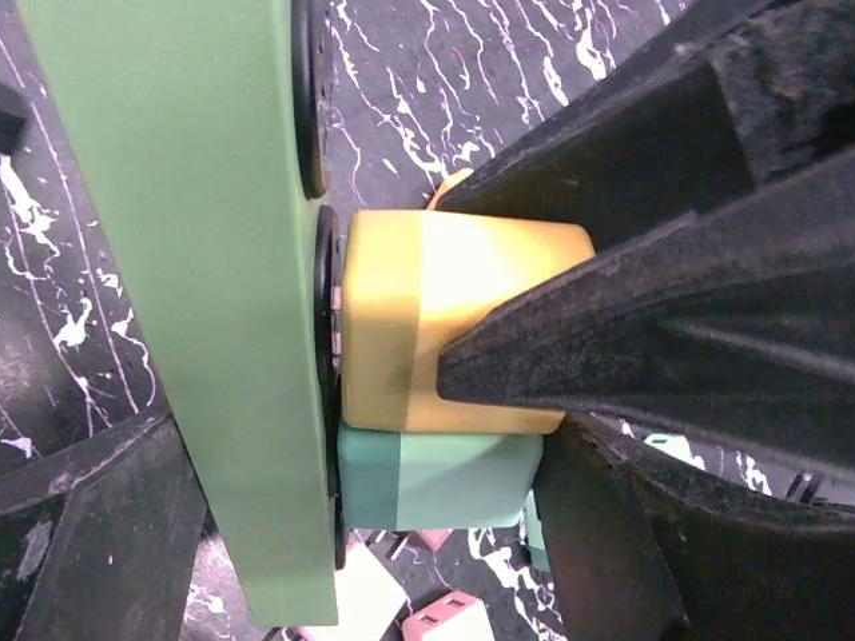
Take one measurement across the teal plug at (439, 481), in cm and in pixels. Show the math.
True size ≈ 4.1 cm
Endpoints: (341, 475), (530, 487)
Size in pixels = sqrt((530 - 341)^2 + (487 - 475)^2) = 189 px
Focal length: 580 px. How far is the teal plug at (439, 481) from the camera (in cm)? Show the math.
Depth = focal length * true size / size in pixels = 580 * 4.1 / 189 = 12.6 cm
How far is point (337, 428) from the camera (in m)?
0.119
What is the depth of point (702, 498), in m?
0.075
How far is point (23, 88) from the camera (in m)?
0.235
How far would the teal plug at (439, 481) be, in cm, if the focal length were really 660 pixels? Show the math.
Depth = focal length * true size / size in pixels = 660 * 4.1 / 189 = 14.3 cm
